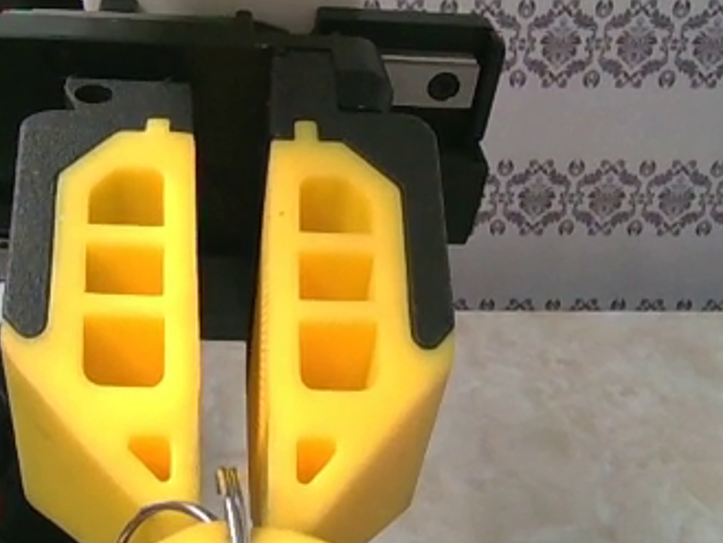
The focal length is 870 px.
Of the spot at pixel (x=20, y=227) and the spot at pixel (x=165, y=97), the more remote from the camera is the spot at pixel (x=165, y=97).
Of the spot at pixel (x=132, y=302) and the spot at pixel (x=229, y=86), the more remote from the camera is the spot at pixel (x=229, y=86).
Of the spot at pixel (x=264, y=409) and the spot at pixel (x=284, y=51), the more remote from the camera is the spot at pixel (x=284, y=51).
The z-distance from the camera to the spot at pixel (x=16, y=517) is 42.2 centimetres.
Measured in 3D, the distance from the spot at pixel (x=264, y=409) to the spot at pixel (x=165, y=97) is 5.6 centimetres.
